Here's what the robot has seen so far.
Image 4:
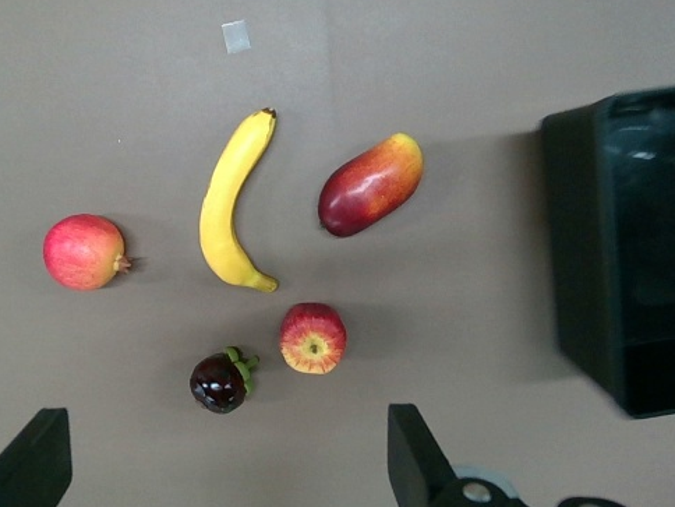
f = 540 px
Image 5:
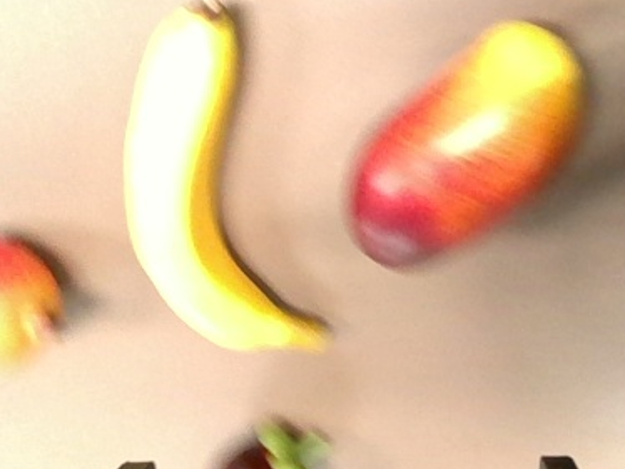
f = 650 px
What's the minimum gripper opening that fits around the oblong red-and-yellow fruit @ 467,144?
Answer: ~6.0 cm.
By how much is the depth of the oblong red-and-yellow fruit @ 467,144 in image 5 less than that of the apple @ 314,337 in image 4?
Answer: 29.5 cm.
